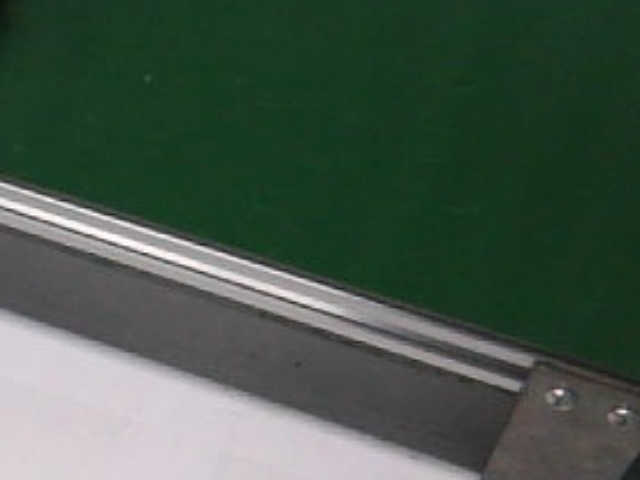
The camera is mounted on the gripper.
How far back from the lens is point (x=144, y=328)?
Approximately 34.7 centimeters
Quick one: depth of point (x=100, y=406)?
Approximately 34.8 centimeters
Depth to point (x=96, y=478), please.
Approximately 33.4 centimeters
